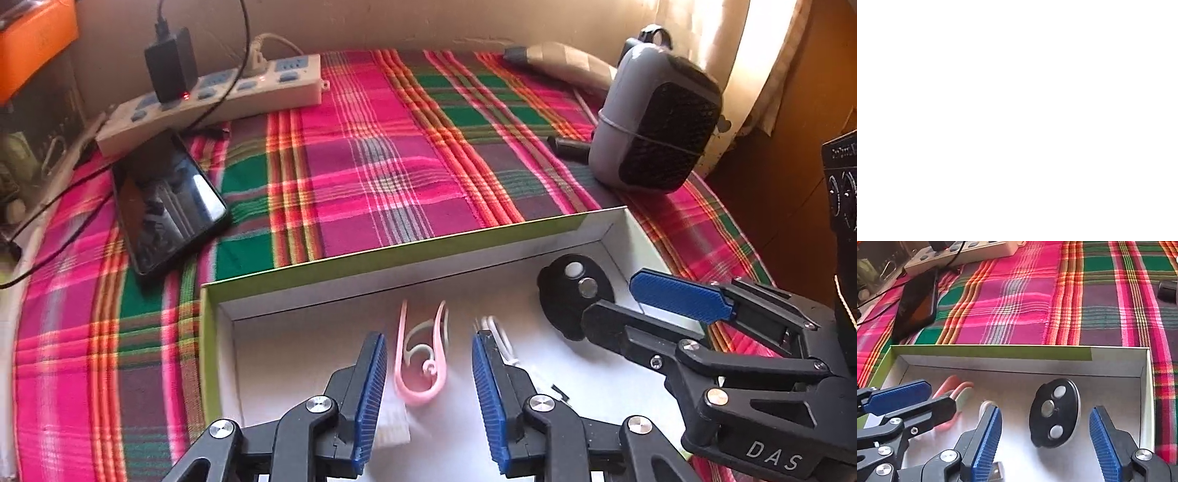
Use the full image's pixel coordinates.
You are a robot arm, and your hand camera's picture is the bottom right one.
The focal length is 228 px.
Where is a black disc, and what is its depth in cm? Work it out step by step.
Pixel: (1054, 413)
Opposite edges: (1048, 448), (1060, 378)
Apparent size = √((1060 - 1048)² + (448 - 378)²) = 71 px
Physical size ≈ 4.5 cm
Depth = focal length · physical size / apparent size = 228 · 4.5 / 71 = 14.5 cm
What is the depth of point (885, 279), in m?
0.440
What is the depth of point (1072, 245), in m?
0.300
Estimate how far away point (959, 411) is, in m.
0.175
